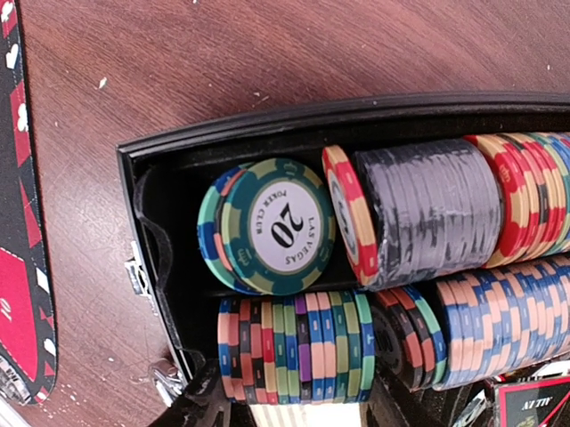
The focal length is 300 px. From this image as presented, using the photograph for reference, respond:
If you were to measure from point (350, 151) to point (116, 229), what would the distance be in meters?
0.107

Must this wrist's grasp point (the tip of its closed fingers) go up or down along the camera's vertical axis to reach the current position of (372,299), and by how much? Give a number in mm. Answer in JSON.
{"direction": "up", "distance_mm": 26}

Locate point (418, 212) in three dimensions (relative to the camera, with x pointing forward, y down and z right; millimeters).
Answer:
(64, 0, 29)

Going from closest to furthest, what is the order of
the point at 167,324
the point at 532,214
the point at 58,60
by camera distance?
the point at 532,214
the point at 167,324
the point at 58,60

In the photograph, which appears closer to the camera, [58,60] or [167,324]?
[167,324]

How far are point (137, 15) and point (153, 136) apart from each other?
0.073 meters

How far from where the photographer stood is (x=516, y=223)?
0.062 metres

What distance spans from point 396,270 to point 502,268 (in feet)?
0.156

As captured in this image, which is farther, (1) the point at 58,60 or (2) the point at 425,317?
(1) the point at 58,60

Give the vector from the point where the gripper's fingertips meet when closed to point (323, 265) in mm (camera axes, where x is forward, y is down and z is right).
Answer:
(2, -37, 9)

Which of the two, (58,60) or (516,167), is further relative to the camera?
(58,60)

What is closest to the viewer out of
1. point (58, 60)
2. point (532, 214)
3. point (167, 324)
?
point (532, 214)

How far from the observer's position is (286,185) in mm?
87

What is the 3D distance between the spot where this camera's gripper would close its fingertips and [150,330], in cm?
8.3

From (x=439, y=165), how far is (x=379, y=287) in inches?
1.36

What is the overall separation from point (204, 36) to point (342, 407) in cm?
15.5

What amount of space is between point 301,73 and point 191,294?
84mm

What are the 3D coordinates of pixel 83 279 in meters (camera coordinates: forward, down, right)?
(0.132, 0.037, -0.110)

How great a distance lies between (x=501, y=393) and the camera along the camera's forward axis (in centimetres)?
8.6

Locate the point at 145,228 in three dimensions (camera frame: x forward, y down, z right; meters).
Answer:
(0.085, 0.005, -0.044)

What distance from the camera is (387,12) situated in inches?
3.59

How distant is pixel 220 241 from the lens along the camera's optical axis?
7.7 centimetres

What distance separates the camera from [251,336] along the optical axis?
81mm

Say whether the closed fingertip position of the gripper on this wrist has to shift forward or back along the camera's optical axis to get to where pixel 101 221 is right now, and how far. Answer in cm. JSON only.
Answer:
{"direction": "forward", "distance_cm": 3.1}

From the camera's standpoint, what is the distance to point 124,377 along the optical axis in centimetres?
14.6

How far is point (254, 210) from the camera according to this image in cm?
7.9

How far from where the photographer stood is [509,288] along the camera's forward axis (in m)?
0.074
